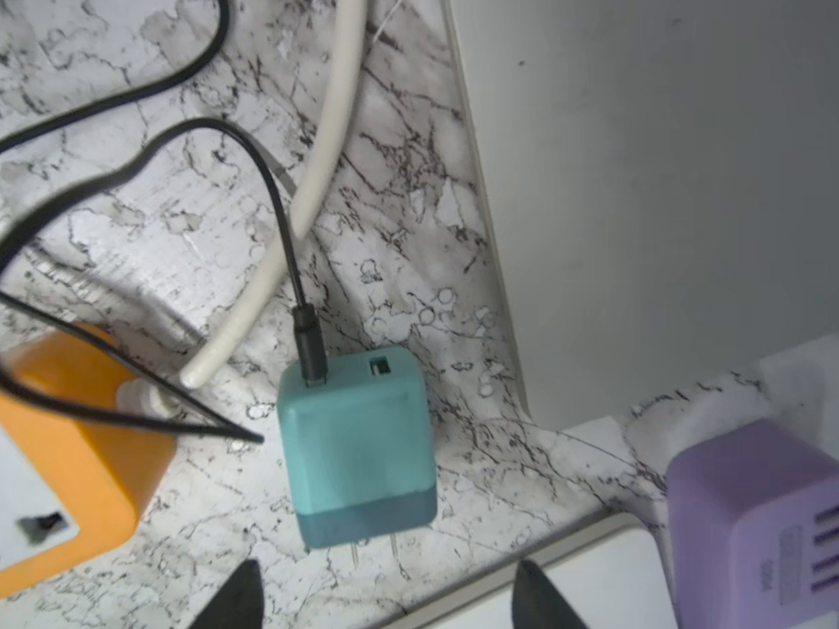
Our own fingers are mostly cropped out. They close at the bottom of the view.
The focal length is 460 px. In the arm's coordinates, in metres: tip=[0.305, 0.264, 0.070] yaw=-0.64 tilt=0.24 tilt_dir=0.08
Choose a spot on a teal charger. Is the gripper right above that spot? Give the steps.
Teal charger: at (355, 424)
Going straight down, the gripper lands at: (373, 492)
Gap right in the picture ≈ -0.004 m
Gap up in the picture ≈ 0.019 m
Picture right, in the arm's axes = (cos(yaw), sin(yaw)) = (cos(-0.64), sin(-0.64)) = (0.802, -0.597)
Picture up, in the arm's axes = (-sin(yaw), cos(yaw)) = (0.597, 0.802)
Move = gap right × picture right + gap up × picture up = -0.004 × (0.802, -0.597) + 0.019 × (0.597, 0.802) = (0.008, 0.018) m
New position = tip + move = (0.305, 0.264) + (0.008, 0.018) = (0.313, 0.282) m
Distance to move = √(0.008² + 0.018²) = 0.01970 m
Lined up (within 0.02 m)? 0.01970 < 0.02, so yes
